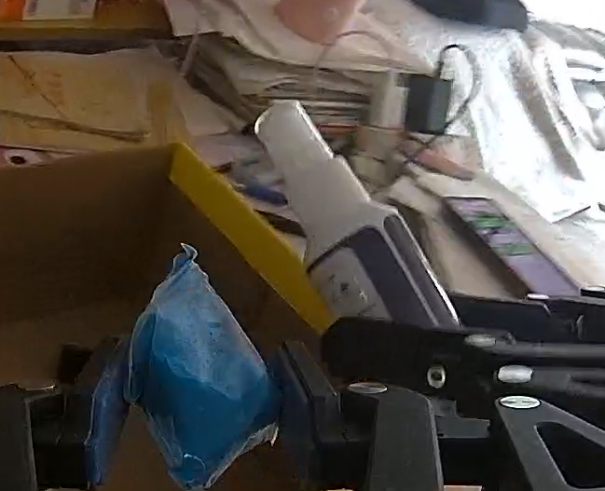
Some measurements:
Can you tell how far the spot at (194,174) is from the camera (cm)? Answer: about 37.6cm
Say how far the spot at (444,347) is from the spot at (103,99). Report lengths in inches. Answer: about 21.1in
